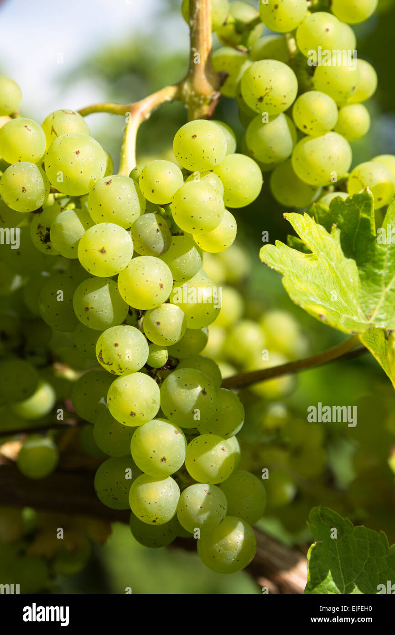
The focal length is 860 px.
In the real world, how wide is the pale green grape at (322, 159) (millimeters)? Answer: 13
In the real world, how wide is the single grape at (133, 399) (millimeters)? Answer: 12
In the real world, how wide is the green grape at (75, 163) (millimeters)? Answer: 15
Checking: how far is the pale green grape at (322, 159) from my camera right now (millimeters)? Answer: 224
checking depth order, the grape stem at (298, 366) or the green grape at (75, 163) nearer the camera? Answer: green grape
